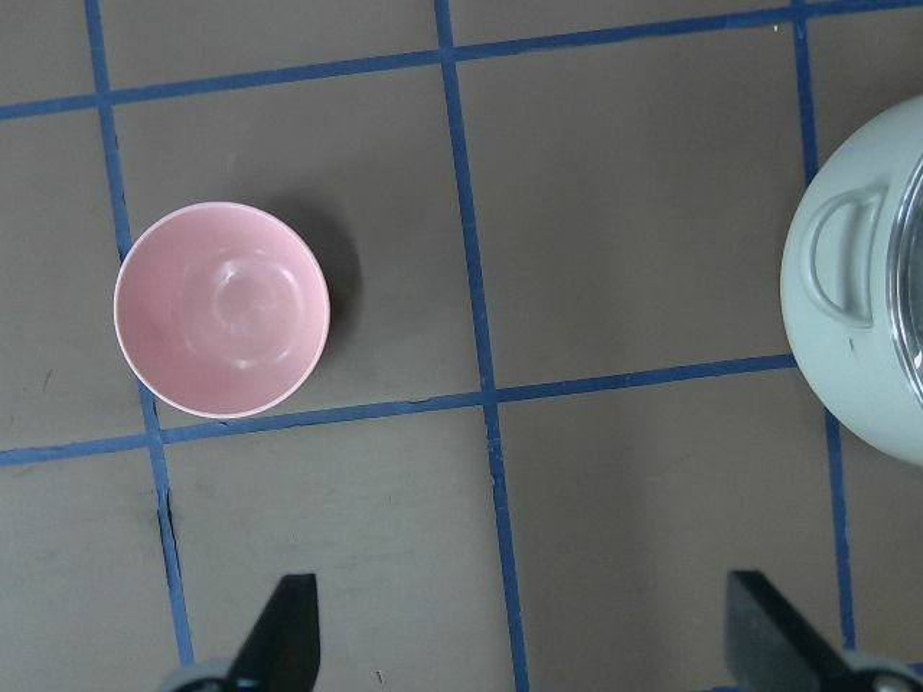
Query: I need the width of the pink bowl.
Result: 13.3cm
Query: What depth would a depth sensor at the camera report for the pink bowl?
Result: 46.2cm
